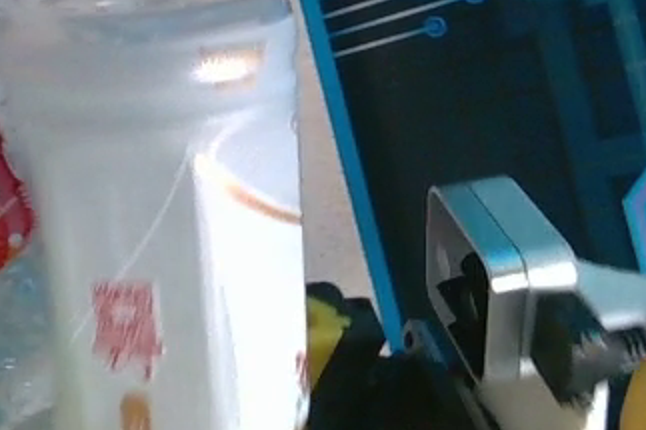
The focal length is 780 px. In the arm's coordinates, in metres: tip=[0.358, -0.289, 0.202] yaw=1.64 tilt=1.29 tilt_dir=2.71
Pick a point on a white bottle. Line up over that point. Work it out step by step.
White bottle: at (163, 235)
Going straight down, the gripper lands: left of the image
Offset right in the image ≈ 0.040 m
Offset up in the image ≈ 0.042 m
Image right, in the arm's axes = (cos(yaw), sin(yaw)) = (cos(1.64), sin(1.64)) = (-0.069, 0.998)
Image up, in the arm's axes = (-sin(yaw), cos(yaw)) = (-0.998, -0.069)
Move = offset right * image right + offset up * image up = 0.040 * (-0.069, 0.998) + 0.042 * (-0.998, -0.069) = (-0.045, 0.037) m
Goal = tip + move = (0.358, -0.289) + (-0.045, 0.037) = (0.313, -0.252) m
Length of the move = sqrt((-0.045)^2 + 0.037^2) = 0.058 m
Lined up to begin with (within 0.02 m)? 0.058 >= 0.02, so no
